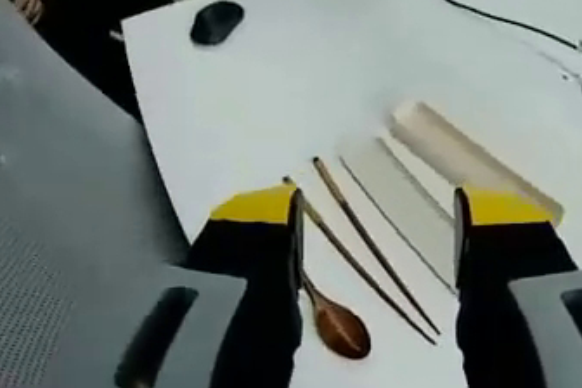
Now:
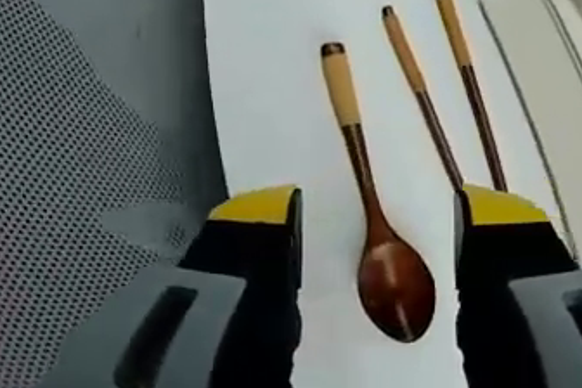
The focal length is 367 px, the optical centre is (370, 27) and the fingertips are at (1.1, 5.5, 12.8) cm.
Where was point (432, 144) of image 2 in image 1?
[337, 252]
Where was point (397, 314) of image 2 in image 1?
[348, 342]
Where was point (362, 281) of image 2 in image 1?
[317, 324]
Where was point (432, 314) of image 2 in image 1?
[370, 340]
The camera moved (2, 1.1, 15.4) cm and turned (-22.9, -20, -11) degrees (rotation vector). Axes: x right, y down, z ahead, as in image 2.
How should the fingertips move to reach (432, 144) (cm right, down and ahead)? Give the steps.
Match in image 1: (337, 252)
Lens distortion: too large to triangulate
Depth by eye ≈ 20.4 cm
Right of the camera ≈ 3.6 cm
Down from the camera ≈ 6.9 cm
Offset = (right, down, depth) - fingertips = (3.6, 6.9, 20.4) - (1.1, 5.5, 12.8) = (2.5, 1.4, 7.6) cm
If I closed now, would that point be between the fingertips? no
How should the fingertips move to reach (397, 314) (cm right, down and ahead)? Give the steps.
Match in image 1: (348, 342)
Lens distortion: too large to triangulate
Depth by eye ≈ 14.1 cm
Right of the camera ≈ 1.4 cm
Down from the camera ≈ 14.3 cm
Offset = (right, down, depth) - fingertips = (1.4, 14.3, 14.1) - (1.1, 5.5, 12.8) = (0.3, 8.8, 1.3) cm
If I closed now, would that point be between the fingertips? no
